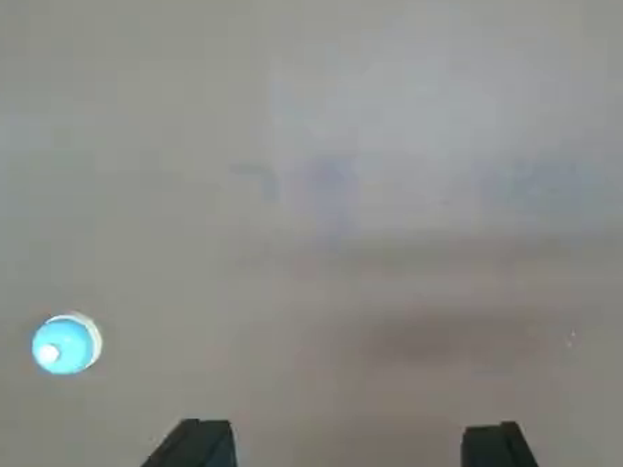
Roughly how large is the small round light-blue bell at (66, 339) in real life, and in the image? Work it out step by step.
Actual size ≈ 6.2 cm
Opposite edges: (66, 314), (66, 373)
Size in pixels = 373 - 314 = 59 px
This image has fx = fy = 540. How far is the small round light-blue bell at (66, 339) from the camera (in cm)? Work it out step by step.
Distance from the camera = focal length × actual size / size in pixels = 540 × 6.2 / 59 = 56.7 cm
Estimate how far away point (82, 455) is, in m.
0.600
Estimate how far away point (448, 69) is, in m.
0.506
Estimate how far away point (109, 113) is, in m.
0.531
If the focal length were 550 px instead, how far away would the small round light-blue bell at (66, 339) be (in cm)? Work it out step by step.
Distance from the camera = focal length × actual size / size in pixels = 550 × 6.2 / 59 = 57.8 cm
